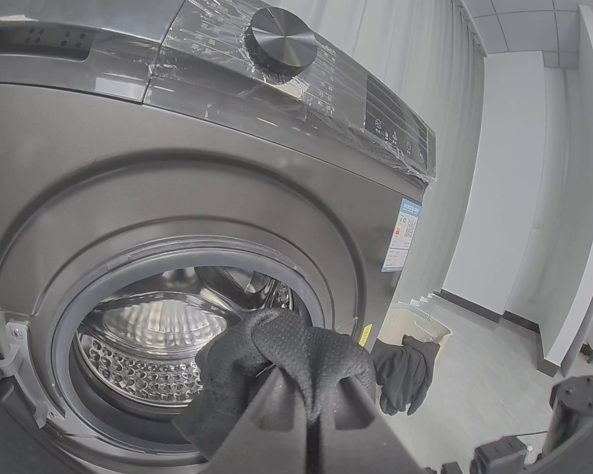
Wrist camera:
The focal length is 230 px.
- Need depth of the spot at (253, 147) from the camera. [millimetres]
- 167 mm
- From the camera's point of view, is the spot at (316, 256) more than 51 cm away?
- no
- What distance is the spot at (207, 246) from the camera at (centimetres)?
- 17.9 cm
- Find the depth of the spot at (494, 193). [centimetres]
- 173.0 cm
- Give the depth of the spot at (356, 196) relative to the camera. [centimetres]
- 24.2 cm
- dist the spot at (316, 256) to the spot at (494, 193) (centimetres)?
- 247.4 cm
